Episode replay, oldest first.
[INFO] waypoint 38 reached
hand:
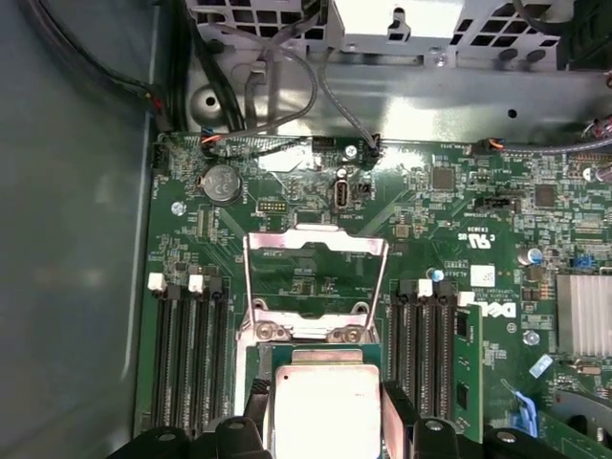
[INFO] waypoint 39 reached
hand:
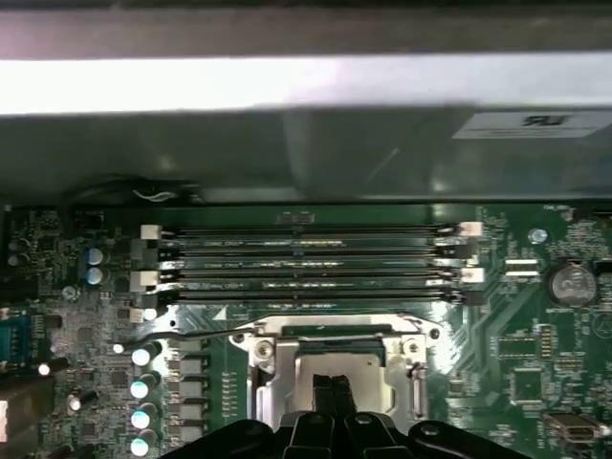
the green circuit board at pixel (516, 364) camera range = 18.2 cm
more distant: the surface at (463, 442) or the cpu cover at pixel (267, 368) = the cpu cover at pixel (267, 368)
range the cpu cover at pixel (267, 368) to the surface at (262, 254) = 5.4 cm
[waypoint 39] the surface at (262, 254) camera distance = 18.2 cm
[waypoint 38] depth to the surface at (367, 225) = 20.9 cm
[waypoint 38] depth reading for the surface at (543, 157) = 21.4 cm
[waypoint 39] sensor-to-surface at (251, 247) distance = 18.3 cm
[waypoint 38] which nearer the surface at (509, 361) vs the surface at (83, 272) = the surface at (83, 272)
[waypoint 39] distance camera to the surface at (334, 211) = 18.4 cm
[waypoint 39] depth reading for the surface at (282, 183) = 15.6 cm
